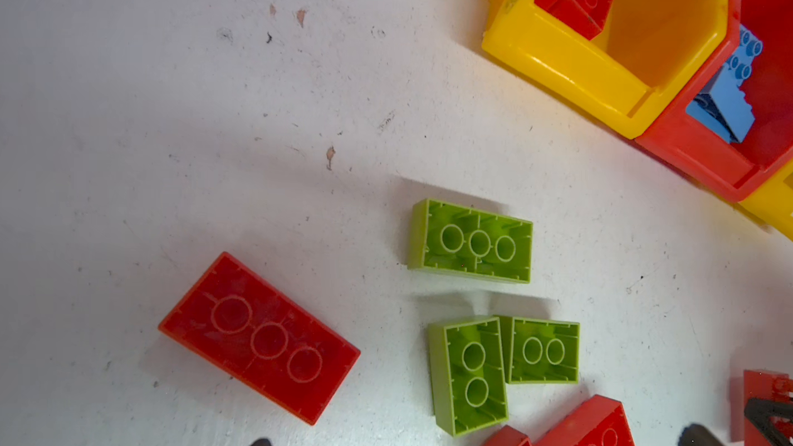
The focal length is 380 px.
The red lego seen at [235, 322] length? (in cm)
6
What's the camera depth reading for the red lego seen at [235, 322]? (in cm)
14
